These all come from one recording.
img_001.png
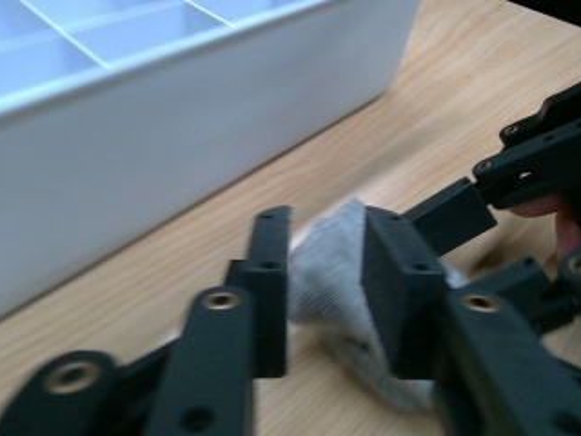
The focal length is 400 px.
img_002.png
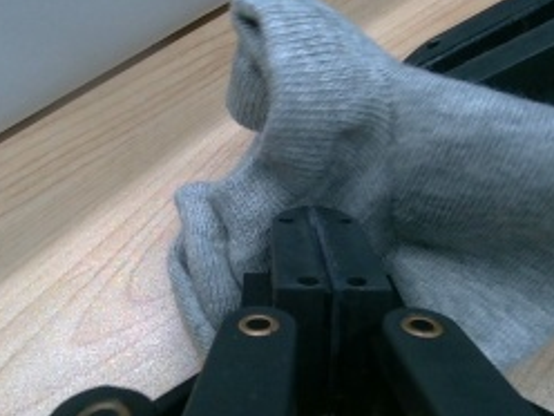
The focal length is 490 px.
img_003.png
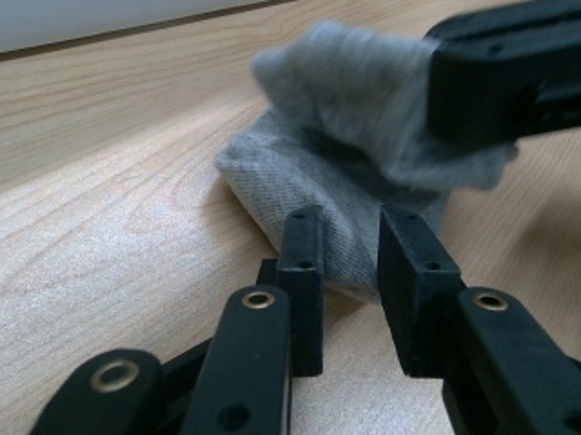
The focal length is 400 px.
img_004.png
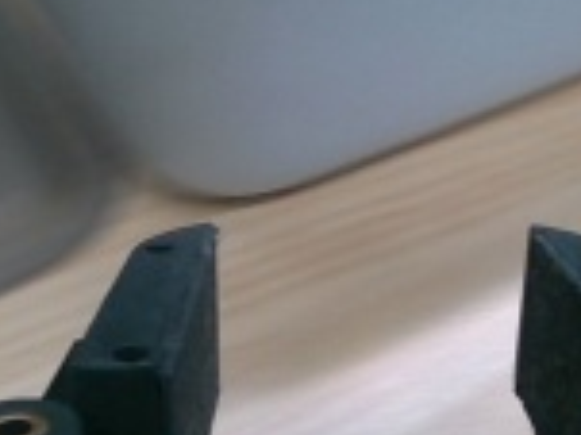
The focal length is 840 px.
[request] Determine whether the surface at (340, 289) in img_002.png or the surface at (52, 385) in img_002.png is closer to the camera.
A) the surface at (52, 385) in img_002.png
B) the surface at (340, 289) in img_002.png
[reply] B
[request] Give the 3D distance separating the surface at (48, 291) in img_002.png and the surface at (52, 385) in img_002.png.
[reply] 2.4 cm
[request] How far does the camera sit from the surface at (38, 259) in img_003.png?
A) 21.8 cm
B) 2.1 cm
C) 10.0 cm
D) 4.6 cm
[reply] C
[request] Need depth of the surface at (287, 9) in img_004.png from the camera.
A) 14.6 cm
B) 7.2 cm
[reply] A
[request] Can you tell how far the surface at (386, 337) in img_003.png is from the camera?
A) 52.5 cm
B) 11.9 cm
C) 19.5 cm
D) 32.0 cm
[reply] B
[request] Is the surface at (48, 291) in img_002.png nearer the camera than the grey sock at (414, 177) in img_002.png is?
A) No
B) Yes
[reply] A
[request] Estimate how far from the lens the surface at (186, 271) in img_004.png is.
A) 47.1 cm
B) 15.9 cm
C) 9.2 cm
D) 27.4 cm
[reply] C
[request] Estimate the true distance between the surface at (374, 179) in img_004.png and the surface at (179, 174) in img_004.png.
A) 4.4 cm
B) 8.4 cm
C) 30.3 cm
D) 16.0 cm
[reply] A
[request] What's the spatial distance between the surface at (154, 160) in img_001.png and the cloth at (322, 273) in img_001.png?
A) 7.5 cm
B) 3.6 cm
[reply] A
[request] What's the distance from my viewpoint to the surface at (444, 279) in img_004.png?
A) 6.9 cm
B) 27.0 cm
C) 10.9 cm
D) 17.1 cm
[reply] D
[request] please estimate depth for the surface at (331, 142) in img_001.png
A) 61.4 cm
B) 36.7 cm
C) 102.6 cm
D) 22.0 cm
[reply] D
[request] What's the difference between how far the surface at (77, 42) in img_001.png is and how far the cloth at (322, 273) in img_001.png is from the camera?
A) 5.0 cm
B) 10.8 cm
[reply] A
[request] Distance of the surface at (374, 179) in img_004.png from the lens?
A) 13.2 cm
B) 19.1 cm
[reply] B
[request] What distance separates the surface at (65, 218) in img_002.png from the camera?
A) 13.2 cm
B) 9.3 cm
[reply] A
